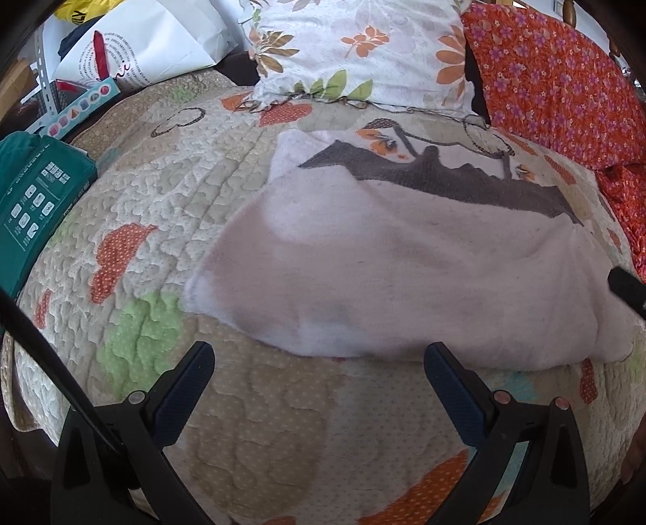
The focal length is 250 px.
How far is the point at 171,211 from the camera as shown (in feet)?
0.670

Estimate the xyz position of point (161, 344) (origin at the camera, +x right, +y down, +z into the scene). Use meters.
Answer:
(-0.106, 0.049, 0.137)

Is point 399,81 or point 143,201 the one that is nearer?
point 143,201

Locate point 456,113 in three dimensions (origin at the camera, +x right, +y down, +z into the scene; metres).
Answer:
(0.250, -0.286, 0.335)

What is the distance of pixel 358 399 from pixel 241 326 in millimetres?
78

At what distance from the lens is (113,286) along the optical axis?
0.162 metres

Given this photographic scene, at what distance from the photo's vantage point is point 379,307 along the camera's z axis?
0.433 ft

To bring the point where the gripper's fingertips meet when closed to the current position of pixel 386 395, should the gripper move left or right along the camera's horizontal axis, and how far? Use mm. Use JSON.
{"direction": "right", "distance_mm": 38}

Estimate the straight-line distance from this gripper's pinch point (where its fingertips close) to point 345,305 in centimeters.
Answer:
2.2

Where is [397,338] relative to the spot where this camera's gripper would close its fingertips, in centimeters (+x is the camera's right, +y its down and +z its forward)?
(4.1, 0.0, -0.9)

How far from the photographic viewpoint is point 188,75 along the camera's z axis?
411 mm

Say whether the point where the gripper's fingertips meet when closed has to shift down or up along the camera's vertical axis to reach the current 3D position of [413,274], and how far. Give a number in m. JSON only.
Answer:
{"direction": "up", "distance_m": 0.033}

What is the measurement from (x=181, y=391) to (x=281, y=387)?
67 mm

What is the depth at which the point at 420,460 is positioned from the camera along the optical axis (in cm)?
10.1

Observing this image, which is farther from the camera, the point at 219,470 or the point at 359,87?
the point at 359,87

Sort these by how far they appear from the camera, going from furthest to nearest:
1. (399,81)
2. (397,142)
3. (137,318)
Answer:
(399,81) > (397,142) > (137,318)

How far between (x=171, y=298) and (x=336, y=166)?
0.167 m

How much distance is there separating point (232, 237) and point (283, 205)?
2.07 inches

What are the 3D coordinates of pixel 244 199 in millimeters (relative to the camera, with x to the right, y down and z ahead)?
(-73, -69, 227)

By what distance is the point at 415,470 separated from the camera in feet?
0.322

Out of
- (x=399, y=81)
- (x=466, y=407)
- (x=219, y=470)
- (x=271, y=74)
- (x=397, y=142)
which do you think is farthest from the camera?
(x=271, y=74)

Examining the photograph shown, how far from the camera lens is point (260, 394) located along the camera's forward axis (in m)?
0.125

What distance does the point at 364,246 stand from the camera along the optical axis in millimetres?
157

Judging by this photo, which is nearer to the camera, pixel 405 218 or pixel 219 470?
pixel 219 470

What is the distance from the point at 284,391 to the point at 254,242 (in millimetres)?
96

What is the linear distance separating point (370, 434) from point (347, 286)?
0.086m

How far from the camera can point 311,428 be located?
0.115 metres
